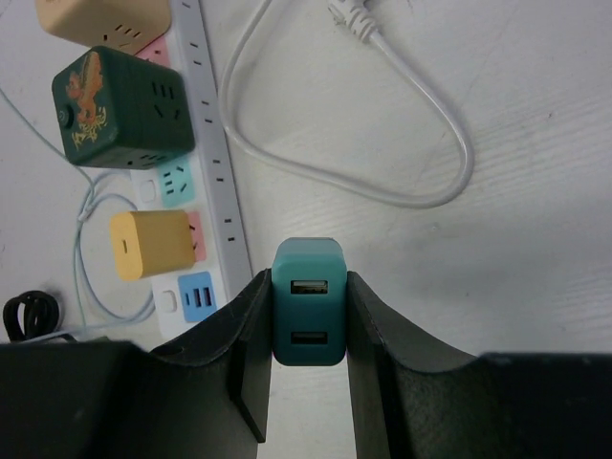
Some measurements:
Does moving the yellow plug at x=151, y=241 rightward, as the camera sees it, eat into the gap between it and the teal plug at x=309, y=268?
yes

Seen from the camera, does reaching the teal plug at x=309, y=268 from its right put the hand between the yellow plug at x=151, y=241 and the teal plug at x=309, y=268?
no

